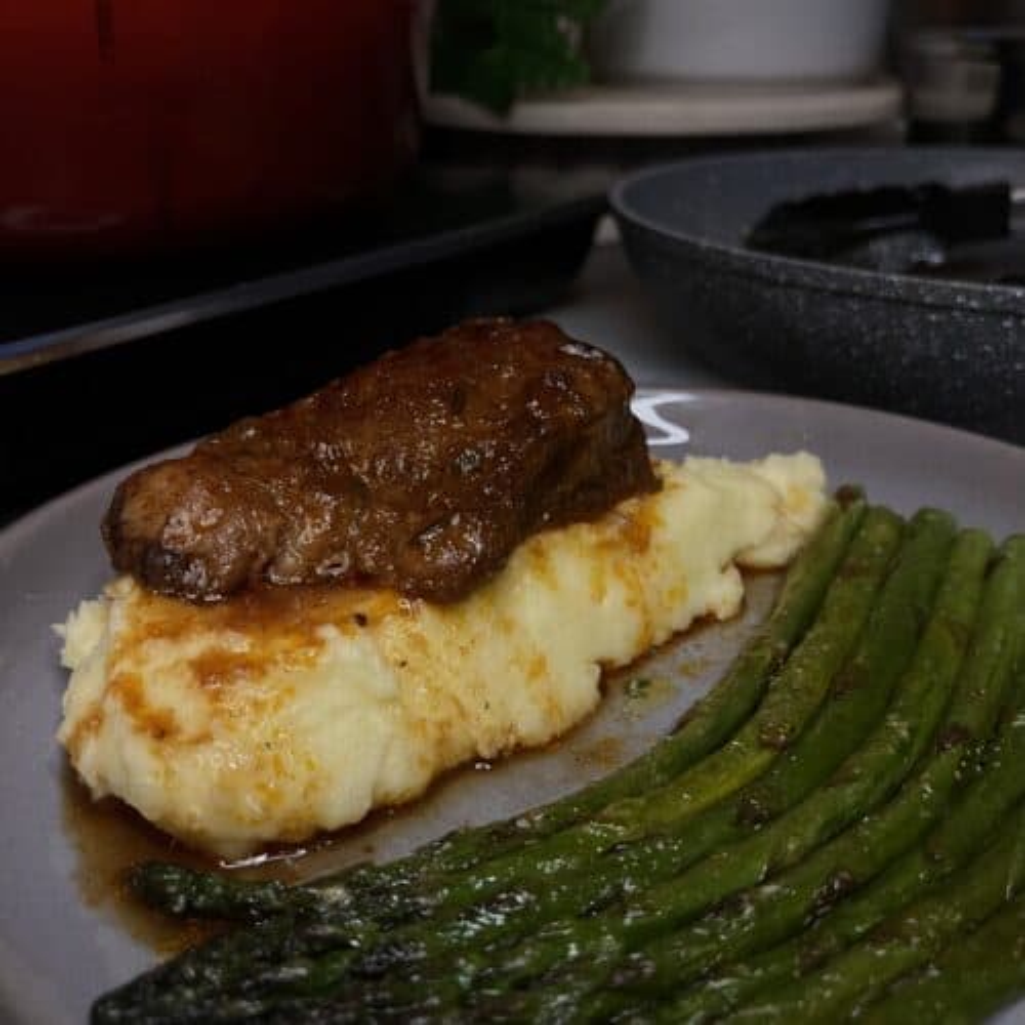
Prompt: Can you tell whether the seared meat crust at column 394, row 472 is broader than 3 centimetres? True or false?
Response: True.

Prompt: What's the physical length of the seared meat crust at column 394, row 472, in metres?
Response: 0.097 metres.

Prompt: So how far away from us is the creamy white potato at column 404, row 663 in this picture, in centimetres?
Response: 37.2 centimetres.

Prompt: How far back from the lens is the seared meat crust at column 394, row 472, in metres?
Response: 0.385 metres.

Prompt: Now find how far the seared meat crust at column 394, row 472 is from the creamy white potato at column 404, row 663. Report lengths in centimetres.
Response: 3.6 centimetres.

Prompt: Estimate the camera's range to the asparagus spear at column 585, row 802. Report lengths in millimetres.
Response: 351 millimetres.

